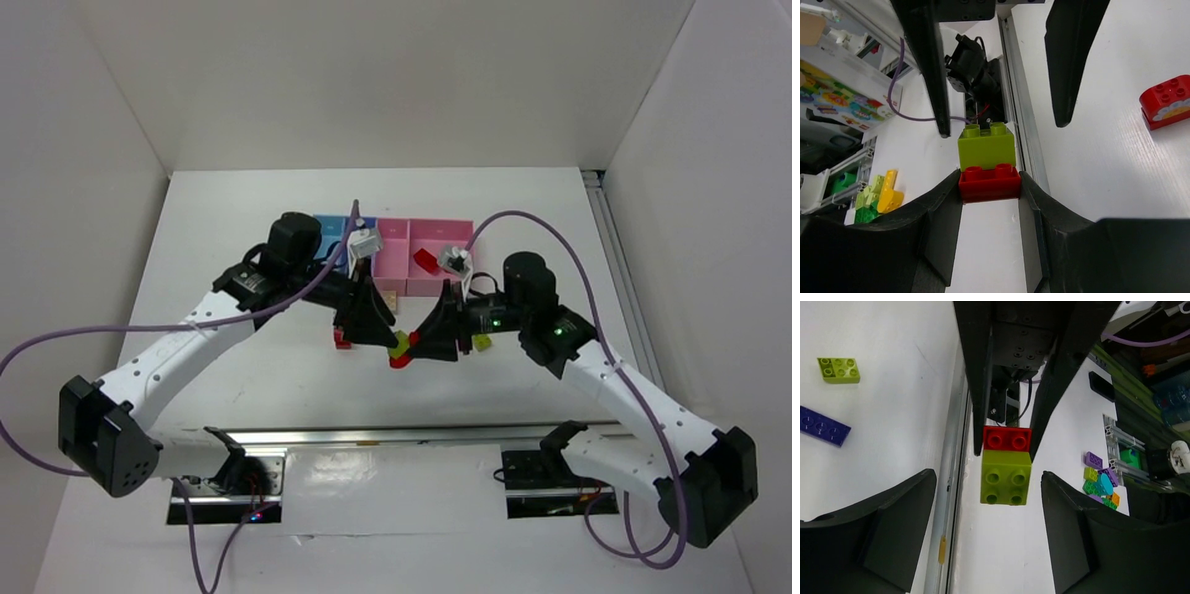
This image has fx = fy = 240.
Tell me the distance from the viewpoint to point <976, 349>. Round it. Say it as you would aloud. Fourteen centimetres
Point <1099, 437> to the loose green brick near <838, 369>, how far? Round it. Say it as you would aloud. Seventy-one centimetres
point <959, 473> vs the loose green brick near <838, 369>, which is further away Point <959, 473>
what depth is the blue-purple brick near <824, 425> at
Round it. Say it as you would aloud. Thirty-two centimetres
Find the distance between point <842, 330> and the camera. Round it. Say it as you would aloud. Thirty-eight centimetres
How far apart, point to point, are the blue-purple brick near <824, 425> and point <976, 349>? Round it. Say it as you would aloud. Twenty-nine centimetres
